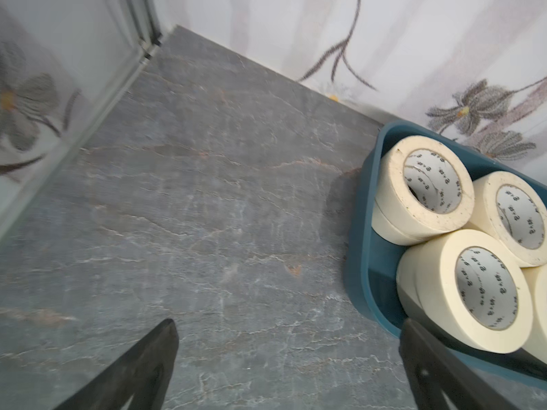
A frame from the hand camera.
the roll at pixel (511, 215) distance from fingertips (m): 0.378
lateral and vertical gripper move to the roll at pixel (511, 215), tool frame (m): 0.308 to the right, 0.068 down
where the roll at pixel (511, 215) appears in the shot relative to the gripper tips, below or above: above
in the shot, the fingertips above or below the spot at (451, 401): above
